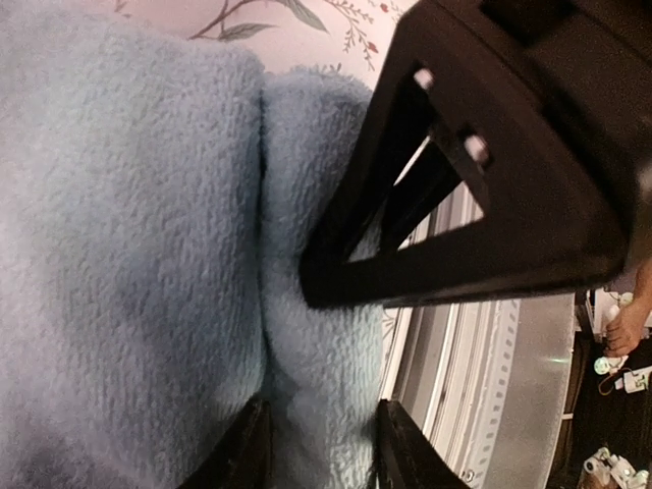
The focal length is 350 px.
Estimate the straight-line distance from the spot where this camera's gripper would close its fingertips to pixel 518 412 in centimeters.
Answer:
28.3

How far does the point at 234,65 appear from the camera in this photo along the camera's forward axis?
3.08 inches

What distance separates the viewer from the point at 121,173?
6.4 cm

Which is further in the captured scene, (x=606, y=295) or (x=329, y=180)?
(x=606, y=295)

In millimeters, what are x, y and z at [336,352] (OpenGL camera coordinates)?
(3, -27, -80)

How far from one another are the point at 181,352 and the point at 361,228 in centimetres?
5.3

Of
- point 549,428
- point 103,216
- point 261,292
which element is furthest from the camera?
point 549,428

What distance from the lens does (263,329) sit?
86mm

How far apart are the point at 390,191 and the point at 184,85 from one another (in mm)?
57

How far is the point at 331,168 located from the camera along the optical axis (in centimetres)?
8.5

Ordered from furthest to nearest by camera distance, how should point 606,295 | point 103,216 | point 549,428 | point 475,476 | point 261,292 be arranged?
point 606,295 → point 549,428 → point 475,476 → point 261,292 → point 103,216

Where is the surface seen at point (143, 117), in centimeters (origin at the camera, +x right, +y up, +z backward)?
(-4.0, 2.7, -6.7)

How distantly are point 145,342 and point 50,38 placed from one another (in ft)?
0.270

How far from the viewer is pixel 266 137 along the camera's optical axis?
82mm

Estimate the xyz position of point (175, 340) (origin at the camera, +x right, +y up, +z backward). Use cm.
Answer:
(-3.2, -2.2, -6.9)

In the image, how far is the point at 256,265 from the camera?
84 mm

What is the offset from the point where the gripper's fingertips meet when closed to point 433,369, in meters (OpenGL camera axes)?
(0.061, -0.020, -0.083)

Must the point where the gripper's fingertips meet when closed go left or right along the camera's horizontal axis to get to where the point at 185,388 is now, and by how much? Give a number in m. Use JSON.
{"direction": "left", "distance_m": 0.032}

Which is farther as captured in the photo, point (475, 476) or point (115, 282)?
point (475, 476)

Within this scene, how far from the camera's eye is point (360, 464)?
78mm

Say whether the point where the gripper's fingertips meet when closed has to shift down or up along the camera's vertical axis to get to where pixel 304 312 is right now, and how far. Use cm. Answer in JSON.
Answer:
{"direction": "up", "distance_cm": 3.4}

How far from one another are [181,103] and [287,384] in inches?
2.87

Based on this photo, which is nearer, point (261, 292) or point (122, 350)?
point (122, 350)

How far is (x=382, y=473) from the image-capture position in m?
0.084

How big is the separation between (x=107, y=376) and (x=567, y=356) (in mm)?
660

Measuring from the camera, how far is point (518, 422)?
0.273 metres
